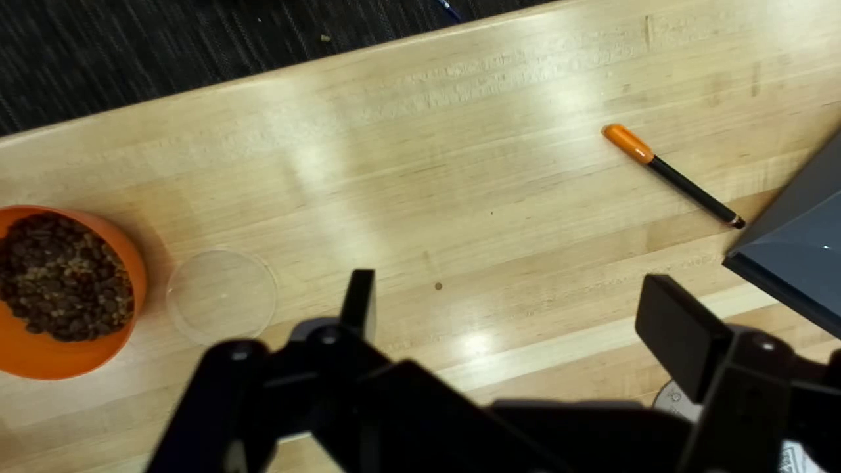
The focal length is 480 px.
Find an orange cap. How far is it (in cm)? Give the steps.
Location: (630, 144)
Edges: (607, 126), (650, 160)
Span in the image = √((650 - 607)² + (160 - 126)²) = 55 px
Real span ≈ 4.3 cm
Distance = focal length · real span / span in the image = 480 · 4.3 / 55 = 37.5 cm
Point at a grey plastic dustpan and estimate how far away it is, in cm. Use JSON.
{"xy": [804, 245], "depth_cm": 40.6}
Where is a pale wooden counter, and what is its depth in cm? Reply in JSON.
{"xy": [453, 184], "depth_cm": 36.8}
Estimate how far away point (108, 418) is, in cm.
37.8
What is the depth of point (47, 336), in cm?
36.1
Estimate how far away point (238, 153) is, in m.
0.344
